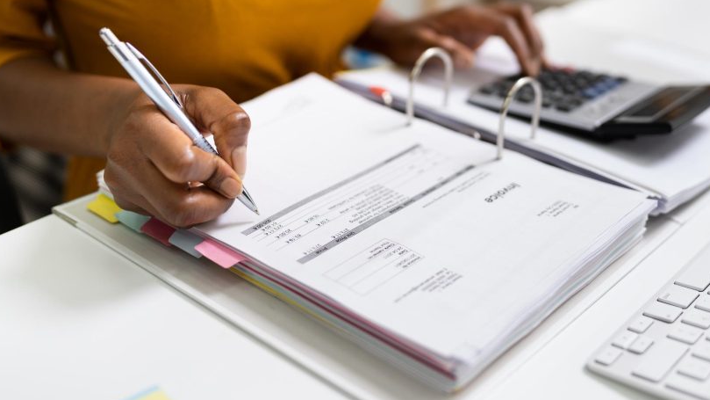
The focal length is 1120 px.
**camera to the calculator distance pls
In metres, please.**
0.799

**What is the distance between the calculator at (601, 103) and the invoice document at (415, 226), measured point to point? In metres, please.**
0.232

**Tell me the distance between the camera and the spot at (76, 117). In metres, please.**
0.718

**i need the depth for the ballpoint pen
In metres, please.**
0.610

